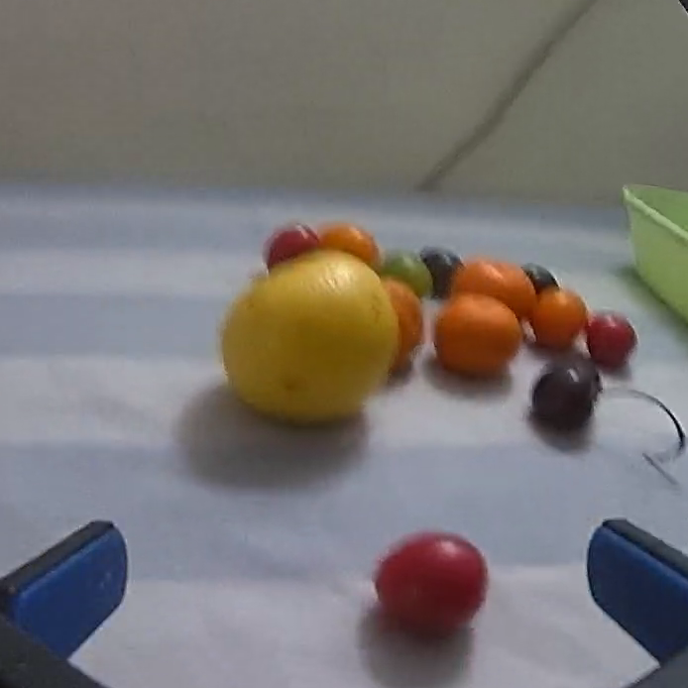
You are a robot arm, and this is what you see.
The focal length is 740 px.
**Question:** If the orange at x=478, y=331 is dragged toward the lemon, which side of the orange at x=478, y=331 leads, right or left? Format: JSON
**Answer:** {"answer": "left"}

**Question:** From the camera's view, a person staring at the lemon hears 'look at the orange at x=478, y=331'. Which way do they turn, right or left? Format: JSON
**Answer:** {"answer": "right"}

